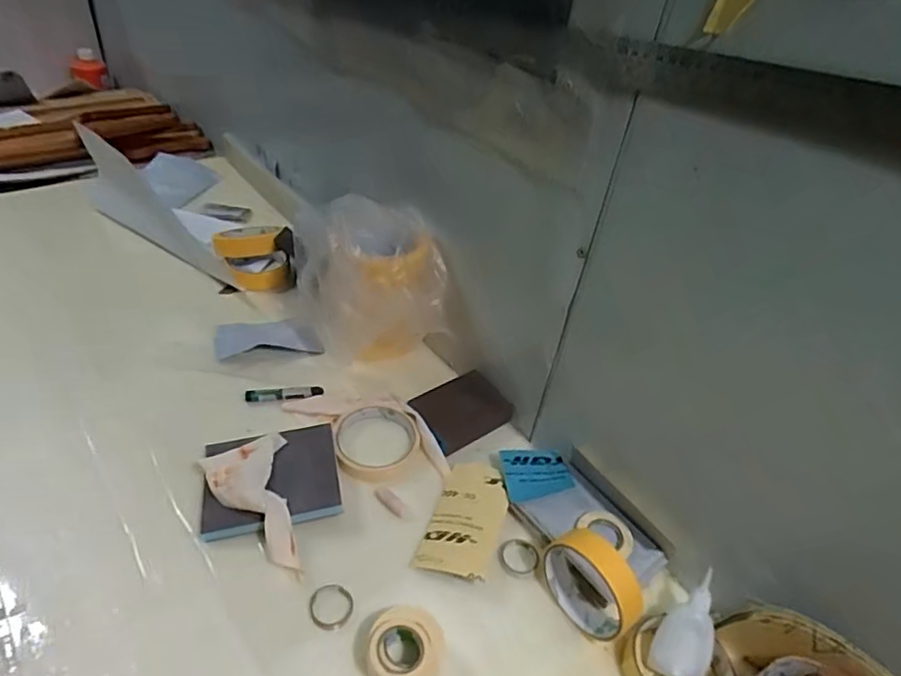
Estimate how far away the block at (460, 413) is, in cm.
65.2
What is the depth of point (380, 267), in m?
0.612
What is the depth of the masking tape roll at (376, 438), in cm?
60.8
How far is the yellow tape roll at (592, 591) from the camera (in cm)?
48.6
